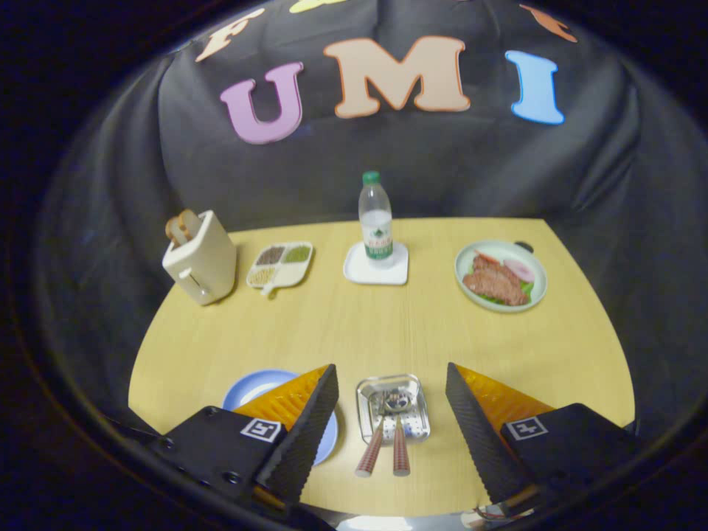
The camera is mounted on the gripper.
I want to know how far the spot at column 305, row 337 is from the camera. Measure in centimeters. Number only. 43
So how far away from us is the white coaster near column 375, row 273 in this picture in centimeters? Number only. 51
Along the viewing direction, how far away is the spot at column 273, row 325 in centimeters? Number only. 46
